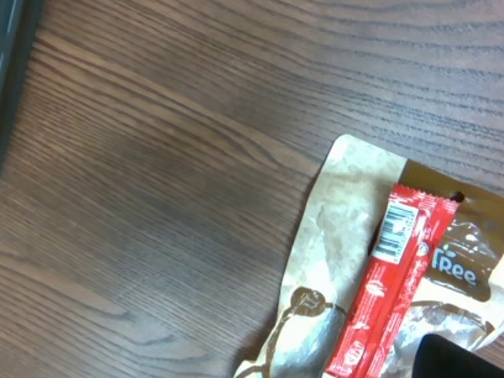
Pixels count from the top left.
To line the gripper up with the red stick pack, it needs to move 12 cm right.
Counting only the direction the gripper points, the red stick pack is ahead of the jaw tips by 12 cm.
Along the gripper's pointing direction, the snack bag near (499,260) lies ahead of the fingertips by 12 cm.
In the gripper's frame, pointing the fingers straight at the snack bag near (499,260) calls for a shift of 18 cm right and 5 cm down.
